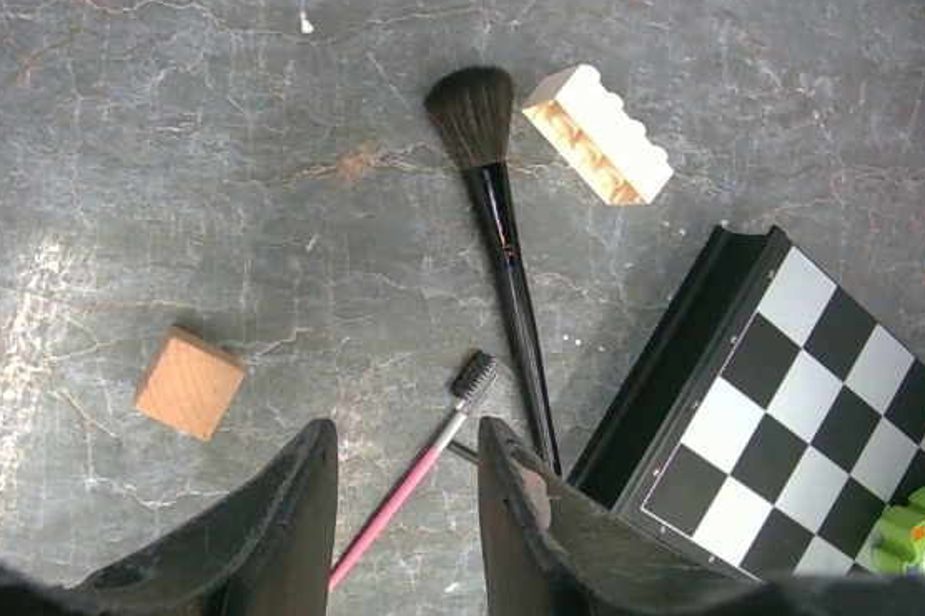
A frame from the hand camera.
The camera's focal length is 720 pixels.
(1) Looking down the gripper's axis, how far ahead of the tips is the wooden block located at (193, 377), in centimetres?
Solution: 7.6
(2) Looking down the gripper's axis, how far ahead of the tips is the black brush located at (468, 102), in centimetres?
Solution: 18.0
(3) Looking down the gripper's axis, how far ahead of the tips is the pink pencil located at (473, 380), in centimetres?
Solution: 11.3
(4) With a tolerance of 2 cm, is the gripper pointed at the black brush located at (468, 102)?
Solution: no
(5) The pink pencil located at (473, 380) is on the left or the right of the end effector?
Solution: right
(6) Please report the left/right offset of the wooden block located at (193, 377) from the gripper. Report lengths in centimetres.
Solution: left 7.7
